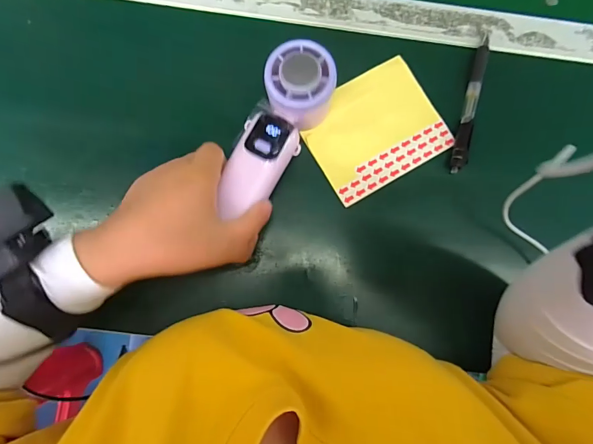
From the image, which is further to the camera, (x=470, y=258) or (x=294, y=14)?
(x=470, y=258)

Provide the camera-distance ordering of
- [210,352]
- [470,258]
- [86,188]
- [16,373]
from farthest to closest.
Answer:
1. [470,258]
2. [86,188]
3. [16,373]
4. [210,352]

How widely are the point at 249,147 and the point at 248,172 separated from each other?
0.065 feet

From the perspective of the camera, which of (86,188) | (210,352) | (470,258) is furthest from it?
(470,258)

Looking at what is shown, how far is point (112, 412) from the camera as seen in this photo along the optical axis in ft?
0.662

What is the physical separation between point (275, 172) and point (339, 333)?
13.3 cm

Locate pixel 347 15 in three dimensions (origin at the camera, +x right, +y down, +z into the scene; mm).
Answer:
(48, -198, 358)

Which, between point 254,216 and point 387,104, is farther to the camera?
point 387,104

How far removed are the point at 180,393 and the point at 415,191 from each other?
0.337 metres

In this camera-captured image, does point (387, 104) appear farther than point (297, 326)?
Yes

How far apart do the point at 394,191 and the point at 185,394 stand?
1.104ft

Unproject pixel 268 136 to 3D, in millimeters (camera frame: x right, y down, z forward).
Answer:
(-22, -68, 298)

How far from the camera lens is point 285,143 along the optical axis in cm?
29.7

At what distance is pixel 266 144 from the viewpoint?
29.7cm

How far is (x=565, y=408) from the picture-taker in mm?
207

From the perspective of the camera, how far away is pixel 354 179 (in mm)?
335

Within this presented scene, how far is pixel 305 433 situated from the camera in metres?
0.190

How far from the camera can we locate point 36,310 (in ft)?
0.745

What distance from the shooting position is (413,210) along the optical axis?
0.442m

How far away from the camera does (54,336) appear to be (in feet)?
0.796

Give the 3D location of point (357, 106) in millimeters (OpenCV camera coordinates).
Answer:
(56, -106, 343)

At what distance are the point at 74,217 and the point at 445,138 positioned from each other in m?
0.336

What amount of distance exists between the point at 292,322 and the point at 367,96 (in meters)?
0.216
